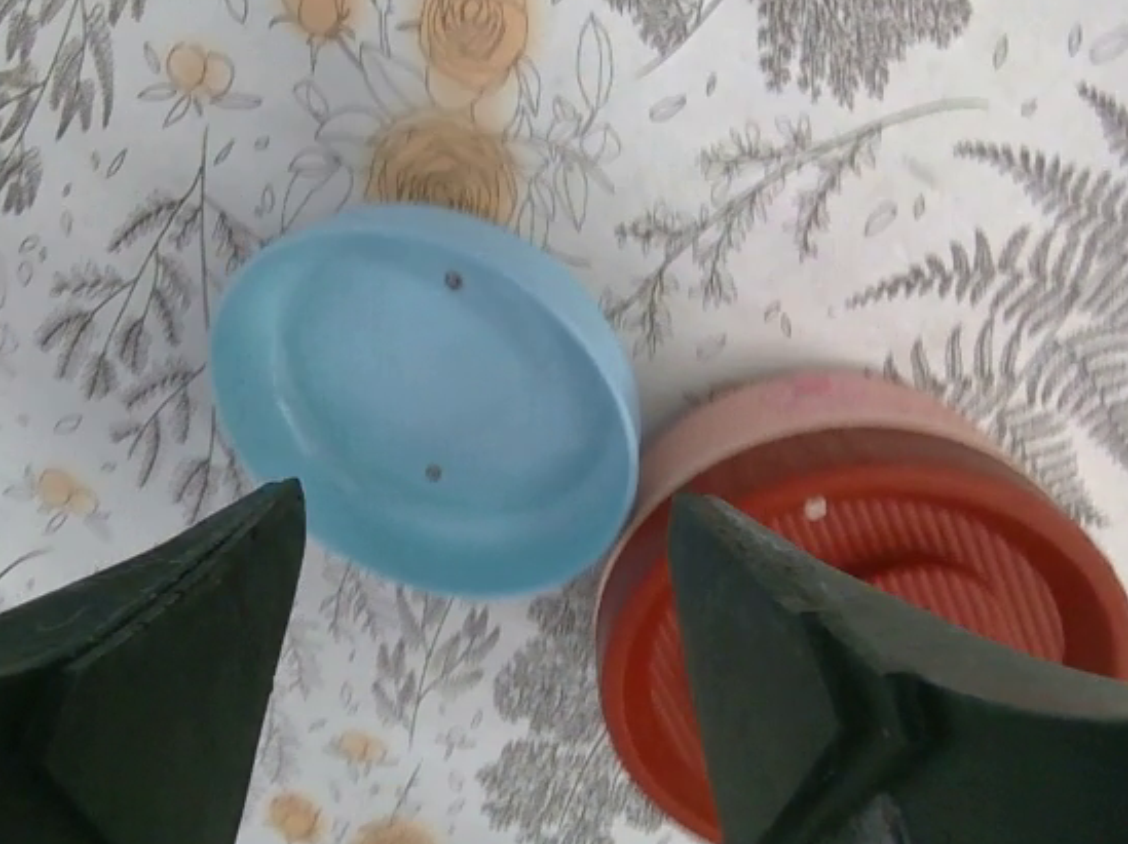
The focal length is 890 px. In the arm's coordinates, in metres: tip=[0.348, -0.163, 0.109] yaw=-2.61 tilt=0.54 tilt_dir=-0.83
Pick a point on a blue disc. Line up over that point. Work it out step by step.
Blue disc: at (426, 395)
Spot straight below the gripper: (523, 367)
Offset right in the image ≈ -0.026 m
Offset up in the image ≈ -0.011 m
Image right, in the arm's axes = (cos(yaw), sin(yaw)) = (cos(-2.61), sin(-2.61)) = (-0.862, -0.507)
Image up, in the arm's axes = (-sin(yaw), cos(yaw)) = (0.507, -0.862)
Move = offset right × image right + offset up × image up = -0.026 × (-0.862, -0.507) + (-0.011) × (0.507, -0.862) = (0.017, 0.023) m
Target = tip + move = (0.348, -0.163) + (0.017, 0.023) = (0.365, -0.140) m
Length of the move = √(0.017² + 0.023²) = 0.029 m
Already lined up (within 0.02 m)? 0.029 ≥ 0.02, so no
